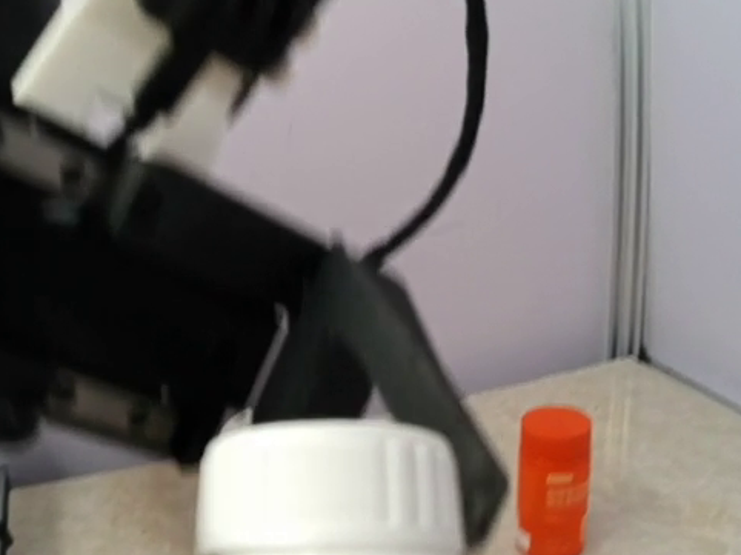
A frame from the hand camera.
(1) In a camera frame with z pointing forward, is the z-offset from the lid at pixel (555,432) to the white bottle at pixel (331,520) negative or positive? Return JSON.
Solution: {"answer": "negative"}
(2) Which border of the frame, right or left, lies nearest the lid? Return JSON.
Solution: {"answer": "right"}
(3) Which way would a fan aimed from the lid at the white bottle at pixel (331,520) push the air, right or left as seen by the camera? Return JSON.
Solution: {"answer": "left"}
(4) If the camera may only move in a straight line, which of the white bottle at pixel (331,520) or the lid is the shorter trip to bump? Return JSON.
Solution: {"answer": "the white bottle"}
